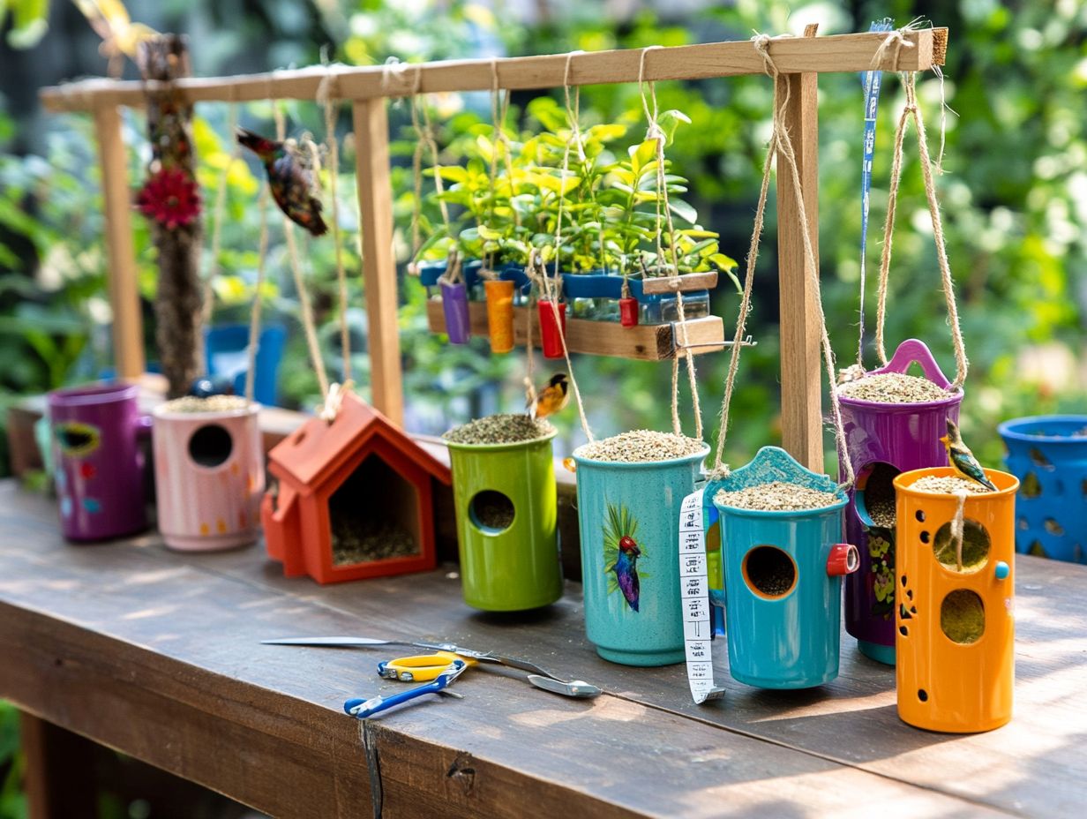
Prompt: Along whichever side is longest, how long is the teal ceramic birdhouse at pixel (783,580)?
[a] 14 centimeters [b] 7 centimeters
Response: a

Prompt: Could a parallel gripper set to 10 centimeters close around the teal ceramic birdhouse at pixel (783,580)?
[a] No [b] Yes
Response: b

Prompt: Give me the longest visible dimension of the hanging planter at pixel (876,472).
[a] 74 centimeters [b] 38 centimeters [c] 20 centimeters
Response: c

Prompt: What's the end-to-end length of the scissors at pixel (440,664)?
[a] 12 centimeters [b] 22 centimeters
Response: b

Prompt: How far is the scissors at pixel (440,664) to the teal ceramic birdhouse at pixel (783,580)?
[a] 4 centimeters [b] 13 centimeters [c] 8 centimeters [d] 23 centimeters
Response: d

